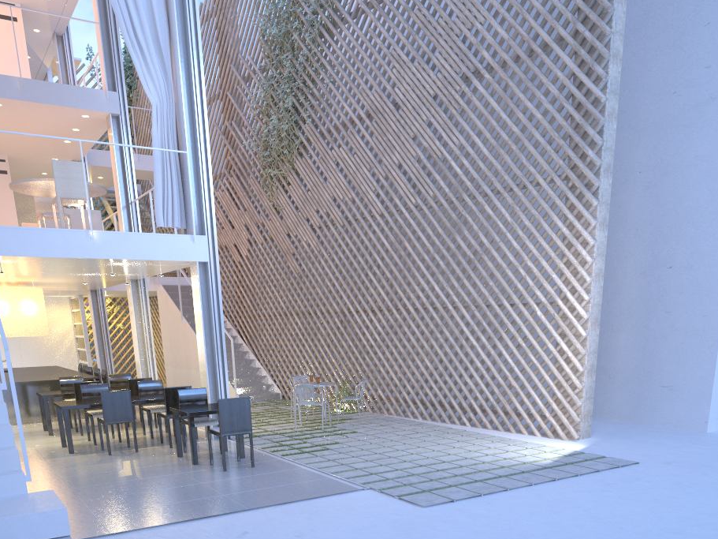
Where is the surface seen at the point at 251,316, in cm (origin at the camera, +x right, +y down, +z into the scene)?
(-122, 53, 775)

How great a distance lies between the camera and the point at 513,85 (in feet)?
16.5

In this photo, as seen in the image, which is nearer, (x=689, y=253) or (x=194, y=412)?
(x=194, y=412)

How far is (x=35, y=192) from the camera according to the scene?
196 inches

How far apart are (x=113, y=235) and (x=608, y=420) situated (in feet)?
12.9

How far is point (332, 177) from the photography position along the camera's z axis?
6.57 m

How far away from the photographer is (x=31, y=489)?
128 inches

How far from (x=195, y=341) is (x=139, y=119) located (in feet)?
12.6

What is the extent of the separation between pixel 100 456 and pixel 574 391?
321cm

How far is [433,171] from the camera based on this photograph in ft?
18.2

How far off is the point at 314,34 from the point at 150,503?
490cm

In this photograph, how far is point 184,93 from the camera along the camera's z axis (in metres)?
4.91

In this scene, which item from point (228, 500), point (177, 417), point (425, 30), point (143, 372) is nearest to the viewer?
point (228, 500)

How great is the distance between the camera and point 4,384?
3.14m

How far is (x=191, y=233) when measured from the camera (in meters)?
4.80

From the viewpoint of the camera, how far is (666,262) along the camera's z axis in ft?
16.7

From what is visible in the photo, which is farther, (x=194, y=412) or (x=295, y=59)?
(x=295, y=59)

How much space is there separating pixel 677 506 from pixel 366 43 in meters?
4.60

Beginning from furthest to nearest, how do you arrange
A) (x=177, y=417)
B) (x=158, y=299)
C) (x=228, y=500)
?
1. (x=158, y=299)
2. (x=177, y=417)
3. (x=228, y=500)

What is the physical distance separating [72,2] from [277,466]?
5.51 meters

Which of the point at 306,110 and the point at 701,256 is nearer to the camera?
the point at 701,256

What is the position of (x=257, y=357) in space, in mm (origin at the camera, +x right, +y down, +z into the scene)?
(-1230, 1009, 8024)

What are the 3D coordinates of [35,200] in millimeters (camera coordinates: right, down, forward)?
(-2370, -453, 5266)
